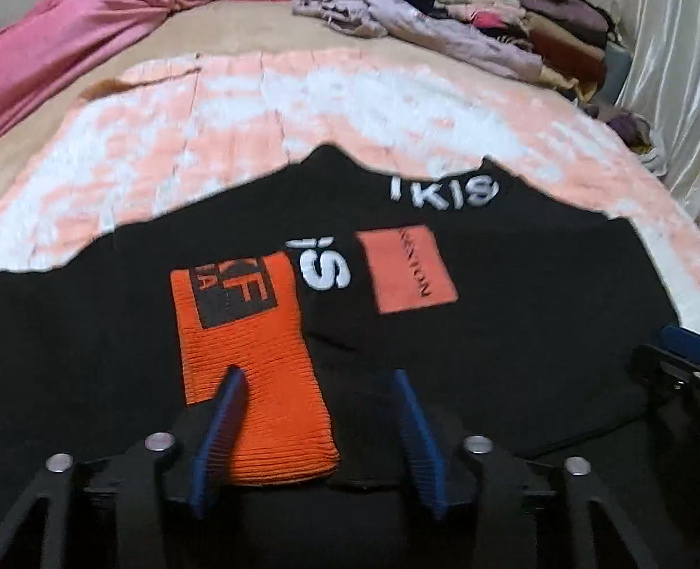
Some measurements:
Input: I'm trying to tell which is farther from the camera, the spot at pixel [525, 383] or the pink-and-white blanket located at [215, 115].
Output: The pink-and-white blanket located at [215, 115].
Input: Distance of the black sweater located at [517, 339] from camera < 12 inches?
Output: Yes.
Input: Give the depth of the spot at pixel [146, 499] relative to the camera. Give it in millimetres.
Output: 50 millimetres.
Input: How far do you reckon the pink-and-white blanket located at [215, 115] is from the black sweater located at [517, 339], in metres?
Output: 0.281 metres.
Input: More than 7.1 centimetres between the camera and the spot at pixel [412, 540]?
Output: Yes.
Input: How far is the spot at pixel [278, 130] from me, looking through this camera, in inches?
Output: 10.1 inches.
